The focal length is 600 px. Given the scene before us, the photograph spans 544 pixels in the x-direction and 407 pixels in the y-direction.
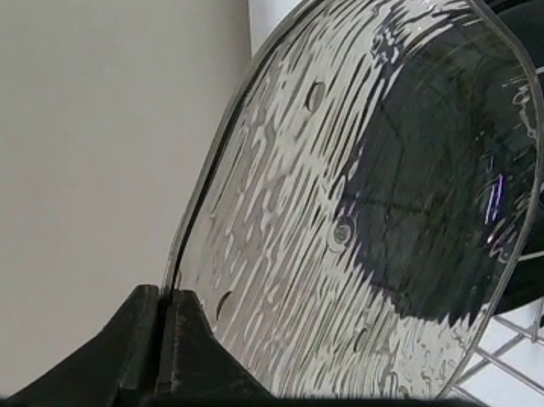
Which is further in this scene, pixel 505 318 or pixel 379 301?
pixel 505 318

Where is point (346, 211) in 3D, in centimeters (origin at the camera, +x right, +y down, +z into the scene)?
(2.1, 0.2, 17.8)

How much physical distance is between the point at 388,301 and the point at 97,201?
351 millimetres

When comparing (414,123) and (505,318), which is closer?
(414,123)

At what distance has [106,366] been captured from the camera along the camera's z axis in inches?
3.48

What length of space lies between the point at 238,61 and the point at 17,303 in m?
0.284

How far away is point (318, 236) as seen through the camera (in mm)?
175

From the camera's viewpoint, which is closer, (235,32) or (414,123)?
(414,123)

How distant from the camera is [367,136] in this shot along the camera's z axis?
0.174 m

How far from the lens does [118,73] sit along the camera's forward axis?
1.540ft

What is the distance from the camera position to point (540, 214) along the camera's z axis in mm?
261

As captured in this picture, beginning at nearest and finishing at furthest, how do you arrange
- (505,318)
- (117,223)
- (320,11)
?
(320,11)
(505,318)
(117,223)

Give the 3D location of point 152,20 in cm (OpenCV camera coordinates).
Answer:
(-9.6, -14.6, 47.3)

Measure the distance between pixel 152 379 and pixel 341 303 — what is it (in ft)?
0.346

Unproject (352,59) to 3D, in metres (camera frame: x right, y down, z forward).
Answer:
(0.021, -0.038, 0.164)

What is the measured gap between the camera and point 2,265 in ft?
1.499

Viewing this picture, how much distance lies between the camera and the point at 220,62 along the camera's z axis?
1.712 feet

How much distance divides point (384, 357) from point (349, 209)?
0.180ft

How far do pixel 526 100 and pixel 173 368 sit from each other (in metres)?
0.153

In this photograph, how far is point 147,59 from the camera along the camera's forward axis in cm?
48.1

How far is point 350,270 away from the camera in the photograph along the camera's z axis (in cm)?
18.4

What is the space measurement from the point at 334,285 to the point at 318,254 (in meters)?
0.012

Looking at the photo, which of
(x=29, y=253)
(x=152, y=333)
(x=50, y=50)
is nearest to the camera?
(x=152, y=333)
